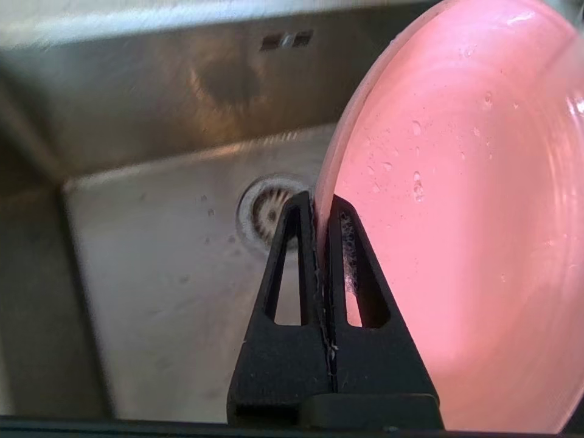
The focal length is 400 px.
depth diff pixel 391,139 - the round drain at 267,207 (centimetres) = -31
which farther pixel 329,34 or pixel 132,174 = pixel 132,174
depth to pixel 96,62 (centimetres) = 29
